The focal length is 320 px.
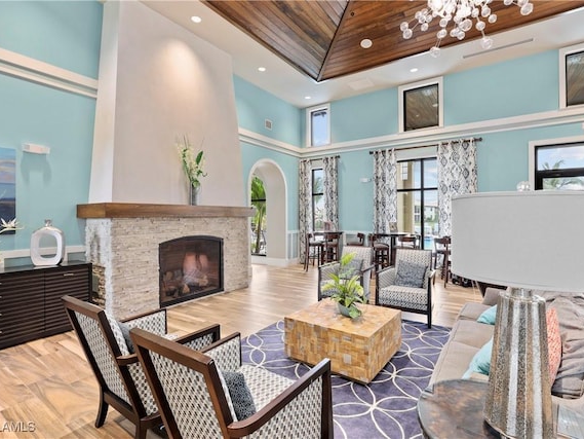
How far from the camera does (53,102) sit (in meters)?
4.18

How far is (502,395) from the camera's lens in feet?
3.37

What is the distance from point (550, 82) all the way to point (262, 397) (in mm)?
7654

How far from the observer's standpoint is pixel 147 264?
456 cm

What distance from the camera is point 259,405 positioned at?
1677mm

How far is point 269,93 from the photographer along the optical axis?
7981mm

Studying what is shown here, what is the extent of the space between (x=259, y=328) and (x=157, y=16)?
4.85m

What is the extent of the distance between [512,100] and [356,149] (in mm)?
3464

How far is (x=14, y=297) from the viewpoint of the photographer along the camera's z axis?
3.46 m

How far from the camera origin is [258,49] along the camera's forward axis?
19.6ft

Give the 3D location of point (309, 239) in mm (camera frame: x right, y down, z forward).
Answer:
(478, 534, 8664)

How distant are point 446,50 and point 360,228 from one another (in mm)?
4315

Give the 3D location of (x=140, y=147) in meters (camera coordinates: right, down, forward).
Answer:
(-2.17, -1.03, 4.51)

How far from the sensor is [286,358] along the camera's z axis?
3120 millimetres

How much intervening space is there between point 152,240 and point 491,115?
7041 millimetres

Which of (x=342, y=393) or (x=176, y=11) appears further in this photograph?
(x=176, y=11)

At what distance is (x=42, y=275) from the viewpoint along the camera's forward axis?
3674mm

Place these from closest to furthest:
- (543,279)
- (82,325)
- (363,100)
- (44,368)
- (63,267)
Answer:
(543,279), (82,325), (44,368), (63,267), (363,100)

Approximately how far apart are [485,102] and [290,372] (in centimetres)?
687

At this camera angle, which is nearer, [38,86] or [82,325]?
[82,325]

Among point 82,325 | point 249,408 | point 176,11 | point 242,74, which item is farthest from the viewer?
point 242,74

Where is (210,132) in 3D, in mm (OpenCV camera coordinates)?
(-1434, -1543, 5568)

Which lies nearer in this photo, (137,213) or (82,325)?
(82,325)
